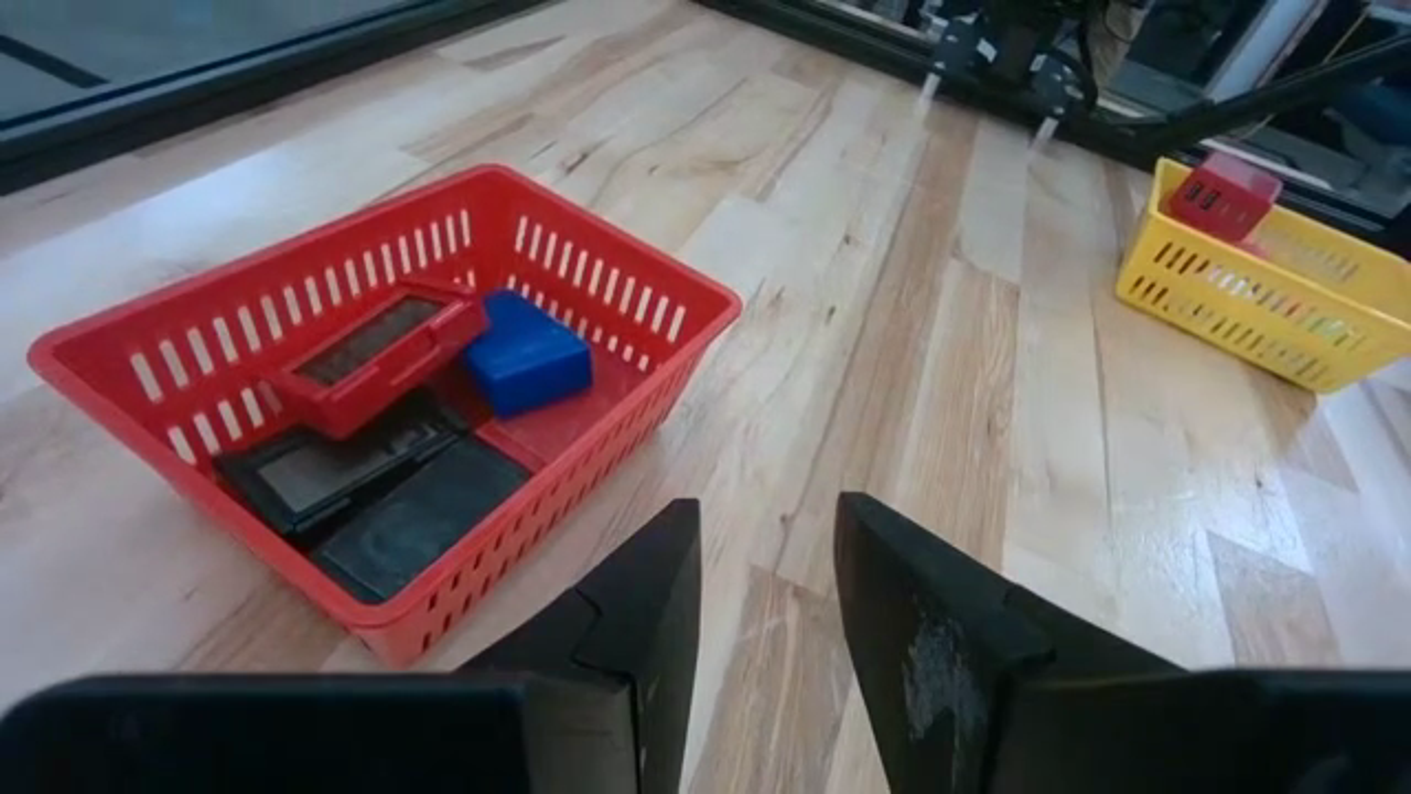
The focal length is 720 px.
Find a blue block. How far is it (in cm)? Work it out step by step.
Pixel: (525, 360)
Edge pixels: (475, 380), (563, 326)
Size in pixels = sqrt((563 - 475)^2 + (380 - 326)^2) = 103 px
Actual size: about 3.5 cm
Distance = focal length * actual size / size in pixels = 720 * 3.5 / 103 = 24.5 cm
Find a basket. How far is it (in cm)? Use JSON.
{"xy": [159, 362], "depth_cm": 18.4}
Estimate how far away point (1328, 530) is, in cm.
32.1
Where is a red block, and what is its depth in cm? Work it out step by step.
Pixel: (1226, 195)
Edge pixels: (1186, 177), (1262, 217)
Size in pixels = sqrt((1262 - 1186)^2 + (217 - 177)^2) = 86 px
Actual size: about 4.6 cm
Distance = focal length * actual size / size in pixels = 720 * 4.6 / 86 = 38.5 cm
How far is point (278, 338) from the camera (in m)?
0.212
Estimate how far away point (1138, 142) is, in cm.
61.6
